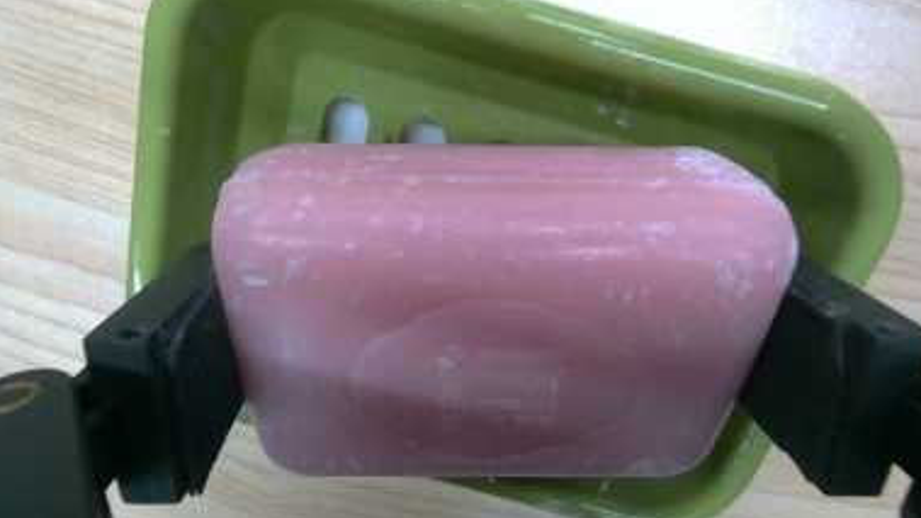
[request] Were the green dish @ <290, 27> exchanged with an item placed at the very middle of the picture, in which direction, right or left, would the green dish @ <290, 27> be carried?
A. left B. right
[reply] B
[request] If this image were displayed normally, would the part of the green dish @ <290, 27> show up on the right or left half?
A. left B. right
[reply] A
